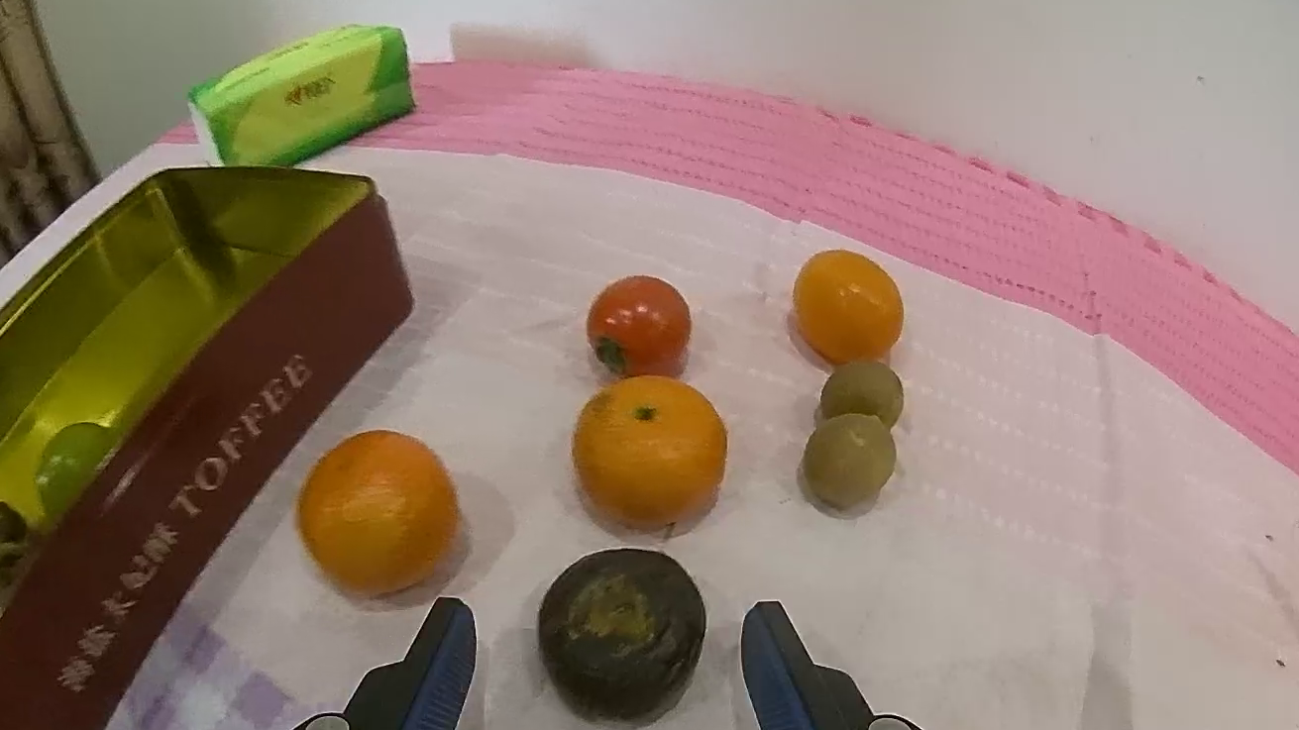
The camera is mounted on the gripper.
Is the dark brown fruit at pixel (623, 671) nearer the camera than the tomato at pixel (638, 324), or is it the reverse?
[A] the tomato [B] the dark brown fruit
B
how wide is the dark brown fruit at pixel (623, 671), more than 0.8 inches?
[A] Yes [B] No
A
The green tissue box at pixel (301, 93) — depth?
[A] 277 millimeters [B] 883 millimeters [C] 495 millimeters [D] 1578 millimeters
A
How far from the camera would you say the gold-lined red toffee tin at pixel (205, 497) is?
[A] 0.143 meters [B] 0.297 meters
A
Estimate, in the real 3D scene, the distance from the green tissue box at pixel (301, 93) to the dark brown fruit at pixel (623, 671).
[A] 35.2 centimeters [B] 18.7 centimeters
A
